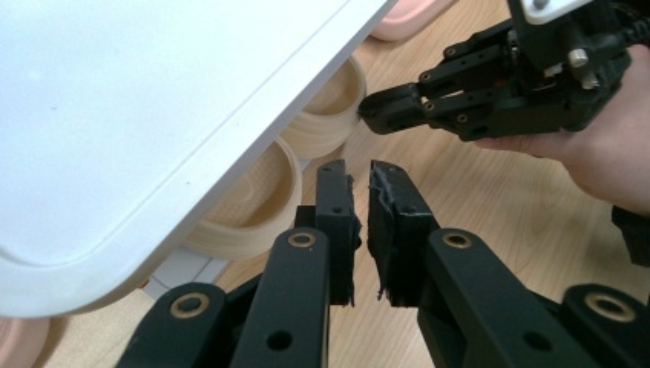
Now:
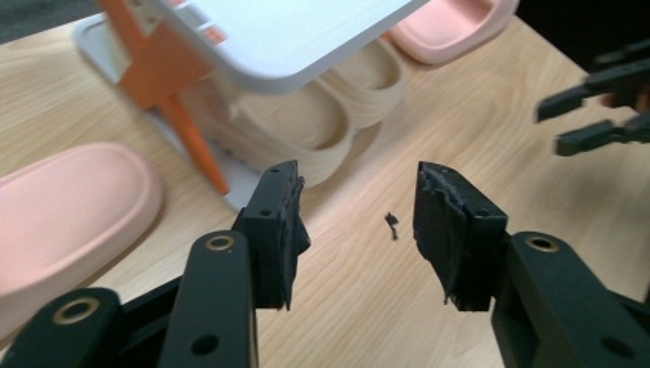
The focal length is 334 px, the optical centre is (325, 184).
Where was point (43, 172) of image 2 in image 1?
out of view
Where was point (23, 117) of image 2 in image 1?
out of view
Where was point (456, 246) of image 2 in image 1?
on the gripper
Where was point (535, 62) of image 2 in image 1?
hidden
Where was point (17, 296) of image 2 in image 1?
out of view
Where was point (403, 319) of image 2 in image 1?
out of view
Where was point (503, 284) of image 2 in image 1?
on the gripper
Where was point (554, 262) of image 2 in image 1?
on the gripper
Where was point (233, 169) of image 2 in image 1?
hidden
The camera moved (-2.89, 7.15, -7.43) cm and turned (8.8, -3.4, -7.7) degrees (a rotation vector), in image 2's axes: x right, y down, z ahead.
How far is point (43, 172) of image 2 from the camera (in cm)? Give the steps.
Same point in image 1: out of view, so can't triangulate
Depth by eye ~ 23.6 cm
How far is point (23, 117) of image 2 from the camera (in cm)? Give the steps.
Same point in image 1: out of view, so can't triangulate
Depth by eye ~ 27.8 cm
